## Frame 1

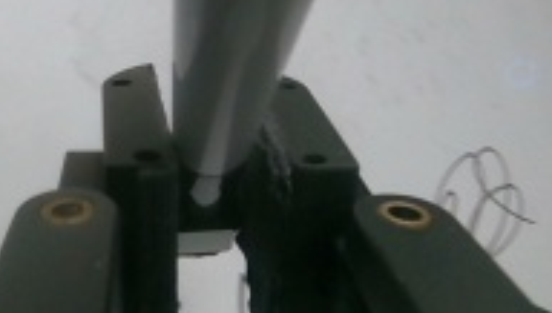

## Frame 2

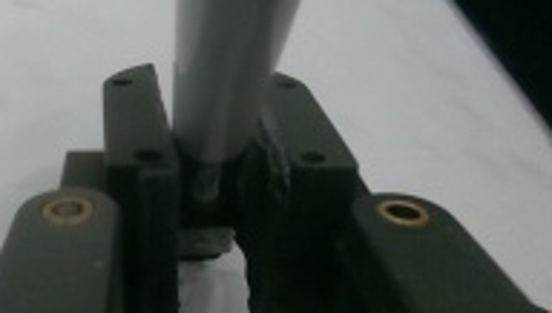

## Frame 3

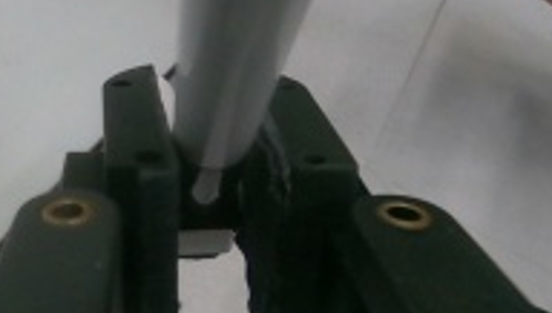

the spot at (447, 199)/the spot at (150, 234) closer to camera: the spot at (150, 234)
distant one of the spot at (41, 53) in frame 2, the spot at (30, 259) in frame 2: the spot at (41, 53) in frame 2
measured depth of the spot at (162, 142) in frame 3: 8.8 cm
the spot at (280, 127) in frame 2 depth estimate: 9.2 cm
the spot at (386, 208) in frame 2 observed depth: 8.4 cm
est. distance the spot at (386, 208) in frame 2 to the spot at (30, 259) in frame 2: 4.5 cm
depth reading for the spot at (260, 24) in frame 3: 6.7 cm
